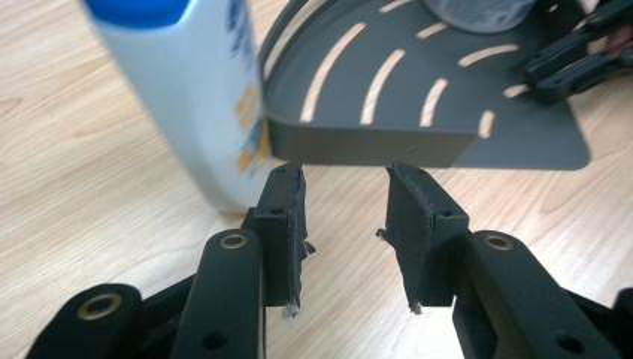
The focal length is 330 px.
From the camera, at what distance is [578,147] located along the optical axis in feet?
0.718

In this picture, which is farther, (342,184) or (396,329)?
(342,184)

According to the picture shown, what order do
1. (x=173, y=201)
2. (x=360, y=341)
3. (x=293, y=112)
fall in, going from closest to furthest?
1. (x=360, y=341)
2. (x=173, y=201)
3. (x=293, y=112)

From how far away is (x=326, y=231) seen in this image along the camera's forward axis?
0.186 m

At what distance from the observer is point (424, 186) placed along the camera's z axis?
0.287 feet

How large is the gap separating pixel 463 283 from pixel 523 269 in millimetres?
15

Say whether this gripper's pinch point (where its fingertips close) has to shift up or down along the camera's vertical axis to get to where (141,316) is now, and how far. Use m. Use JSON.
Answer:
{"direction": "down", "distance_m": 0.017}

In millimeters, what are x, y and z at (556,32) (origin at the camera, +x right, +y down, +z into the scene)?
(185, -114, 248)

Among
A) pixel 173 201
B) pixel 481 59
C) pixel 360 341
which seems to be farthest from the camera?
pixel 481 59

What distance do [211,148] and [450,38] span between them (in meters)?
0.225

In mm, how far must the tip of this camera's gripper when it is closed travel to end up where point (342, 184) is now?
86

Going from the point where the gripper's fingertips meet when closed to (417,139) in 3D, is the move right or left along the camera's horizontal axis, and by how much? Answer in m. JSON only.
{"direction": "right", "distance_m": 0.045}

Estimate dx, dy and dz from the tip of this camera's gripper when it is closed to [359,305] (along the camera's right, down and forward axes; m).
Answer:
(0.013, 0.058, 0.056)

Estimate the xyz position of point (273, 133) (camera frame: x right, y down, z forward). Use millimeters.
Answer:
(-23, -25, 177)

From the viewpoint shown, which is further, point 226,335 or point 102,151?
point 102,151

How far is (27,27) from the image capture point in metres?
0.244

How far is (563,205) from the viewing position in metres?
0.200

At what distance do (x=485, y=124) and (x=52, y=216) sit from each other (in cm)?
27.6

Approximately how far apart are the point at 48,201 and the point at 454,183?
243 millimetres

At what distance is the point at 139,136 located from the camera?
0.680 feet

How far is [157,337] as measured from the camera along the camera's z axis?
0.199 feet

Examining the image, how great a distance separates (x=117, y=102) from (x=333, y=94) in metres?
0.148

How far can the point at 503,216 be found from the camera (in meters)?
0.195

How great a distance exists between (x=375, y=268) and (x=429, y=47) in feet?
0.591

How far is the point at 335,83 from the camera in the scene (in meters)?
0.234

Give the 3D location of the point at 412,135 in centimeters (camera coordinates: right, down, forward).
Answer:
(5.1, -2.4, 17.2)

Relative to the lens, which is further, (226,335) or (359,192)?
(359,192)
